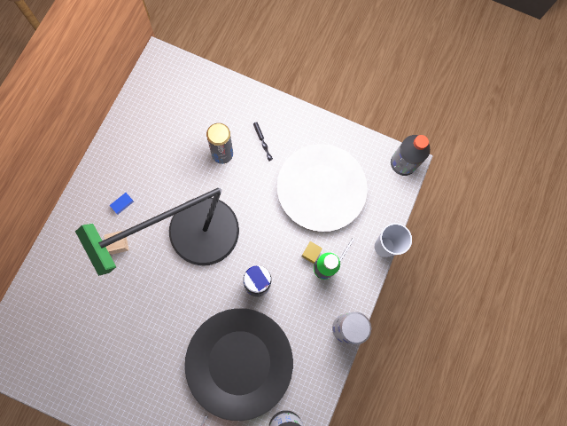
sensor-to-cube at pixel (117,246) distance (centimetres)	115.1
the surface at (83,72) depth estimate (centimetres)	108.2
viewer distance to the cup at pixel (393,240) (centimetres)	120.7
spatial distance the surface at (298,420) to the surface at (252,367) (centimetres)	16.4
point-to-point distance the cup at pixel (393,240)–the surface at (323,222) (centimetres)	17.1
